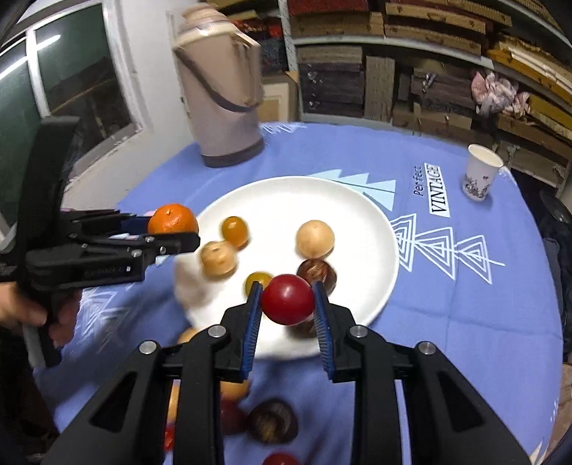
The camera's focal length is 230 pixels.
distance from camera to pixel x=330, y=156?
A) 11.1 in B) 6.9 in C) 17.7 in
C)
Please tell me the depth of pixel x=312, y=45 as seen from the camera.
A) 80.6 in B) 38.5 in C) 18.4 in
B)
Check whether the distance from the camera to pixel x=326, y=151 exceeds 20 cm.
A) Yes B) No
A)
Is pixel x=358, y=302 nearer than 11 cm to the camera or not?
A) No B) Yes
A)
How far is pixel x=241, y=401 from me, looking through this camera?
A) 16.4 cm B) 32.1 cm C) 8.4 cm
A)
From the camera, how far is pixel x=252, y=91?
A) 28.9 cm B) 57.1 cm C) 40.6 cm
C)
